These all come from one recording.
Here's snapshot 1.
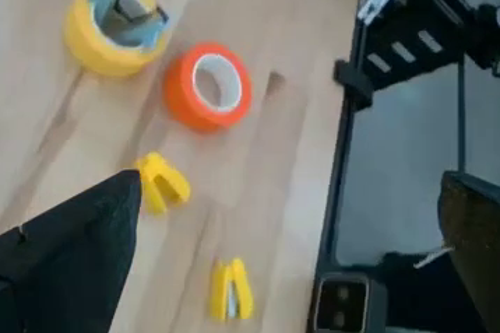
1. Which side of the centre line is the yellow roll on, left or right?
left
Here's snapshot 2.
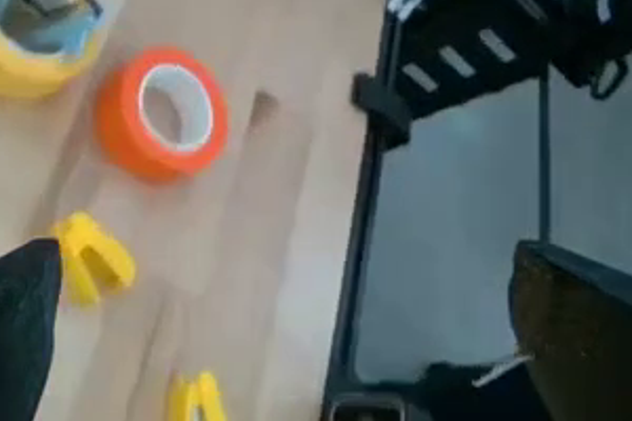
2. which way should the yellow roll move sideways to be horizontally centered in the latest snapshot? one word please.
right
